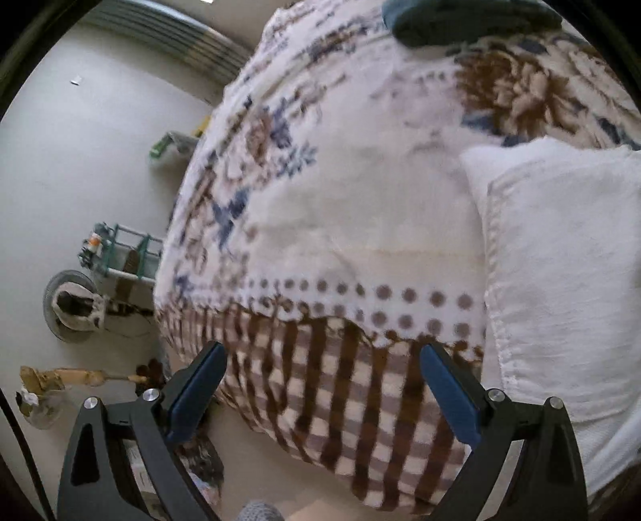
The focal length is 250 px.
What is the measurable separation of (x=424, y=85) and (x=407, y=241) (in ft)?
0.681

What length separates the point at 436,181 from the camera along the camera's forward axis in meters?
0.190

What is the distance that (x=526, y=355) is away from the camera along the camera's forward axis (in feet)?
0.366

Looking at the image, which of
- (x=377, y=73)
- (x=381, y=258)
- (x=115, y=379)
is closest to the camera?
(x=381, y=258)

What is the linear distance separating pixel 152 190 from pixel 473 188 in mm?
1684

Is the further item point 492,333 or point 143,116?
point 143,116

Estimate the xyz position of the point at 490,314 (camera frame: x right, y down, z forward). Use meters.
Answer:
(0.118, 0.029, 0.141)

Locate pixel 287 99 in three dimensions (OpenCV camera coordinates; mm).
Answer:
(-59, -332, 395)

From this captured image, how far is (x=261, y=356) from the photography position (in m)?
0.263

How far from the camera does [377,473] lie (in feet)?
0.477

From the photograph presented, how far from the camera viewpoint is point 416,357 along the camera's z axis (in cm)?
16.3

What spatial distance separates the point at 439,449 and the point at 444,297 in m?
0.112

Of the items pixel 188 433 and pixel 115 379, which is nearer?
pixel 188 433

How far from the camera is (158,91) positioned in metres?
1.159

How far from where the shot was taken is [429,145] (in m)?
0.201

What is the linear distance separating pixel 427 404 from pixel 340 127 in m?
0.312

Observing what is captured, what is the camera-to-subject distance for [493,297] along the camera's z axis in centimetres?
14.1
